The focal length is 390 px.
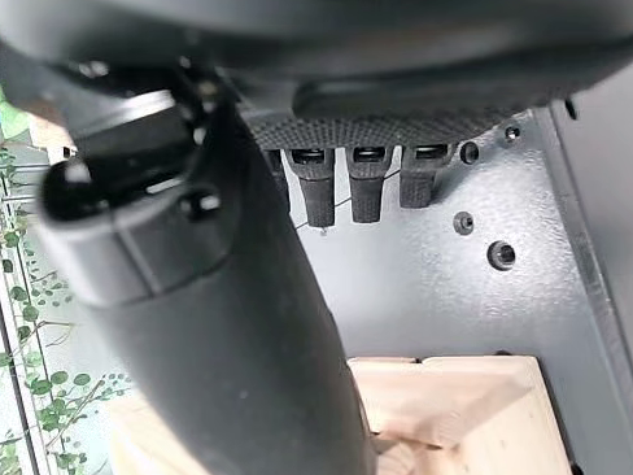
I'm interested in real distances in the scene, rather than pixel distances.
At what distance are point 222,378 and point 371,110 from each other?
0.050m

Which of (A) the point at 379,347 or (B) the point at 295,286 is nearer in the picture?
(B) the point at 295,286

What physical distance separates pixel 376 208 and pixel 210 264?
0.155m

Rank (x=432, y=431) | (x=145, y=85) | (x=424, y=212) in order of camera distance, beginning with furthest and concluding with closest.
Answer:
1. (x=424, y=212)
2. (x=432, y=431)
3. (x=145, y=85)

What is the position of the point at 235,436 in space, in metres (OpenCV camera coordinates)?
(-0.015, 0.037, 0.070)

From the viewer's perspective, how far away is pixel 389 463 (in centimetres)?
13.5

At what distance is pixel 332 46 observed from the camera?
49 millimetres

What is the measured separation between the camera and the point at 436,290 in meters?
0.197

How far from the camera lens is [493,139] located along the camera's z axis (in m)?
0.174

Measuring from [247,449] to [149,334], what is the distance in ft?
0.101

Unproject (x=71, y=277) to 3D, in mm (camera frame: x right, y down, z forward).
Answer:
(-35, 6, 56)

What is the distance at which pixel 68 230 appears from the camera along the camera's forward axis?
52 mm

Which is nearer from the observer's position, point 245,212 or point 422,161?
point 245,212

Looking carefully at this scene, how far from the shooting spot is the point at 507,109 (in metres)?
0.064

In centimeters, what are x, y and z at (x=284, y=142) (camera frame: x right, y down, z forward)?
(-0.7, -2.2, 9.1)

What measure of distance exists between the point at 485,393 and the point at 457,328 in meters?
0.039

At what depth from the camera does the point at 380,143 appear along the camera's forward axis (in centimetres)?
8.8

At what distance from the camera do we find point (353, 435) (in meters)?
0.084

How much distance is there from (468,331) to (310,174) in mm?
109

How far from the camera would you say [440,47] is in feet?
0.161

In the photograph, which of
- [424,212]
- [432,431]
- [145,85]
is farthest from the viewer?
[424,212]

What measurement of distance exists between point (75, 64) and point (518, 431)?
0.177 metres

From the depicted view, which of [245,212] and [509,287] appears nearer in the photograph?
[245,212]
